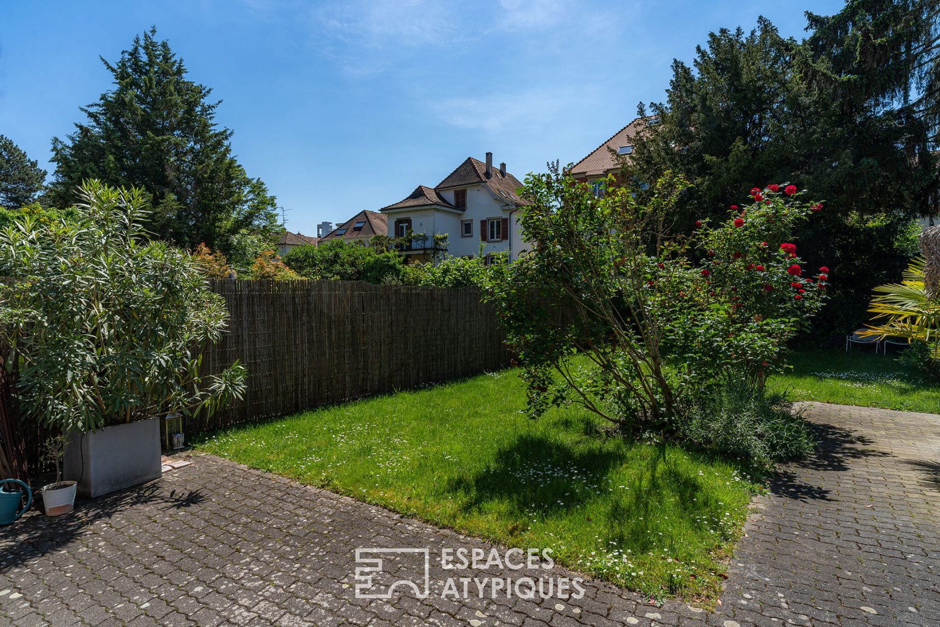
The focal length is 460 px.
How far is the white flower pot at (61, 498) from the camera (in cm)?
394.3
